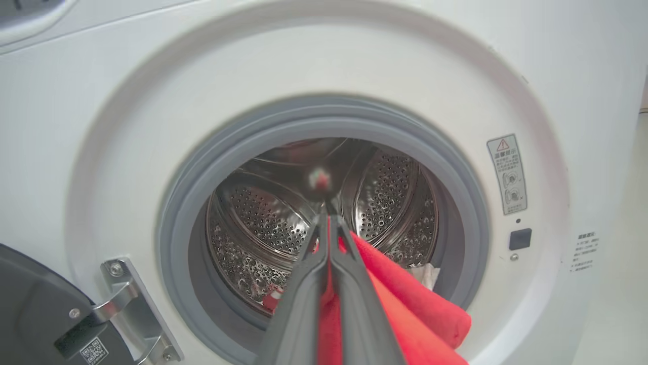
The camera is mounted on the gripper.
depth separation the spot at pixel column 354, row 28 to the spot at pixel column 509, row 233:
2.5 inches
direct distance the spot at pixel column 124, row 146–the spot at pixel column 509, row 233:
13.7 inches
estimated depth of the spot at pixel column 277, row 45:
6.9 inches
the spot at pixel column 281, row 35 depth estimate:
6.8 inches
the spot at pixel column 156, row 130 distance from lens:
7.3 inches
the spot at pixel column 124, row 146 camera range:
7.4 inches
depth reading for the spot at pixel column 372, row 85:
7.5 inches
line length the spot at pixel column 372, row 85 to the spot at pixel column 156, row 130:
6.7 inches
